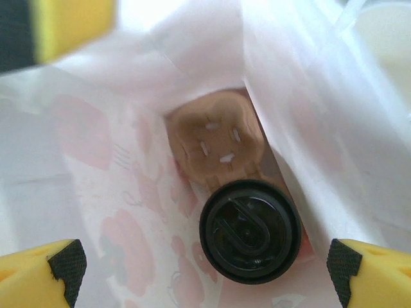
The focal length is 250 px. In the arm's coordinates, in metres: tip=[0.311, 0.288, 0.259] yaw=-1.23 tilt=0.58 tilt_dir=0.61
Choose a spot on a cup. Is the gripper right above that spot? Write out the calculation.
Cup: at (250, 231)
Where the gripper would land: (230, 213)
Gap right in the image ≈ 0.017 m
Gap up in the image ≈ -0.015 m
Image right, in the arm's axes = (cos(yaw), sin(yaw)) = (cos(-1.23), sin(-1.23)) = (0.334, -0.942)
Image up, in the arm's axes = (-sin(yaw), cos(yaw)) = (0.942, 0.334)
Move = gap right * image right + gap up * image up = 0.017 * (0.334, -0.942) + (-0.015) * (0.942, 0.334) = (-0.008, -0.021) m
New position = tip + move = (0.311, 0.288) + (-0.008, -0.021) = (0.303, 0.267) m
Length of the move = sqrt((-0.008)^2 + (-0.021)^2) = 0.022 m
Lined up (within 0.02 m)? 0.022 >= 0.02, so no
